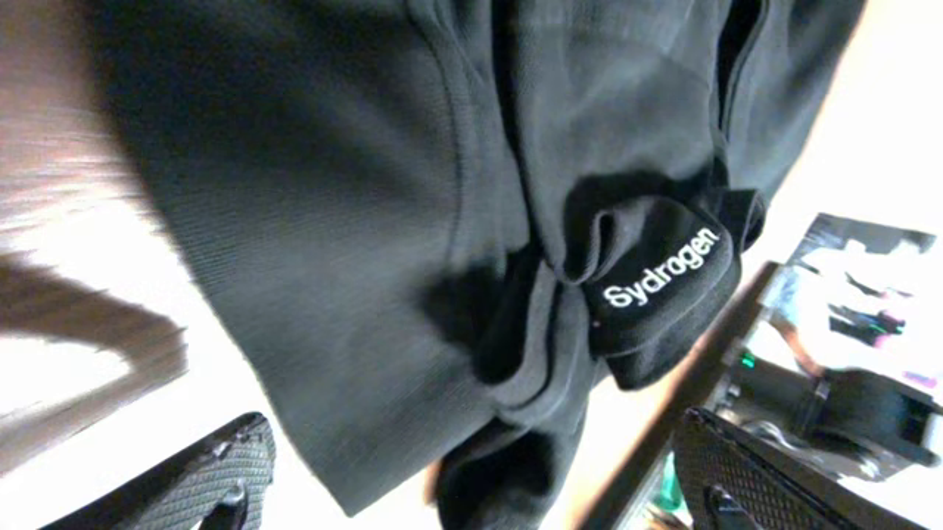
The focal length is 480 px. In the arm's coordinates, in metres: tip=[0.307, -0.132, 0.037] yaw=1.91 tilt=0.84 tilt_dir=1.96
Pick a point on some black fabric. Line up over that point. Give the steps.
Black fabric: at (407, 155)
Going straight down, the gripper lands at: (334, 342)
Error right in the image ≈ 0.023 m
Error up in the image ≈ 0.046 m
Image right, in the arm's axes = (cos(yaw), sin(yaw)) = (cos(1.91), sin(1.91)) = (-0.333, 0.943)
Image up, in the arm's axes = (-sin(yaw), cos(yaw)) = (-0.943, -0.333)
Move = error right × image right + error up × image up = 0.023 × (-0.333, 0.943) + 0.046 × (-0.943, -0.333) = (-0.051, 0.006) m
Target = tip + move = (0.307, -0.132) + (-0.051, 0.006) = (0.256, -0.126) m
Distance to move = √((-0.051)² + 0.006²) = 0.051 m
Lined up to begin with (within 0.02 m)? 0.051 ≥ 0.02, so no
